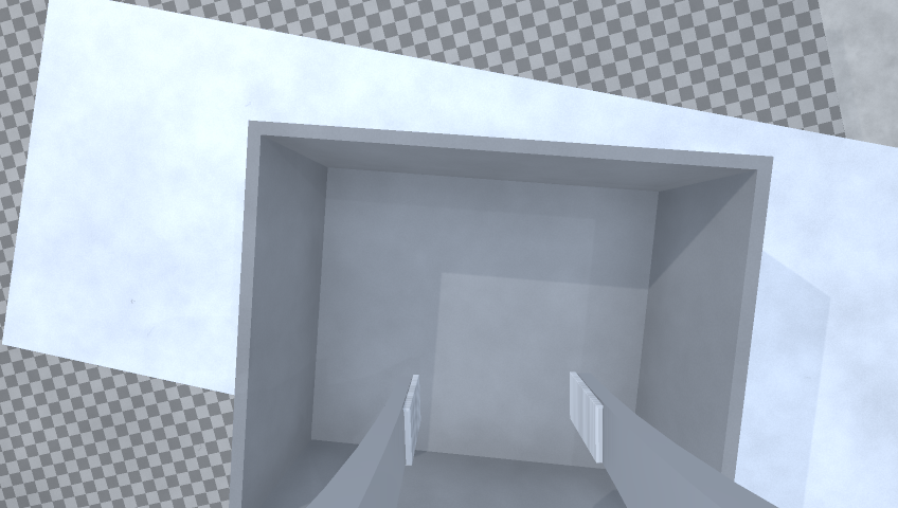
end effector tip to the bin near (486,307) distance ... 12.0 cm
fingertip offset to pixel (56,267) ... 27.8 cm to the left / 2.8 cm up / 12.8 cm forward
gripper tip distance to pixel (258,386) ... 11.7 cm
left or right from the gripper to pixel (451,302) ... left
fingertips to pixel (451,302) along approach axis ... 12.0 cm
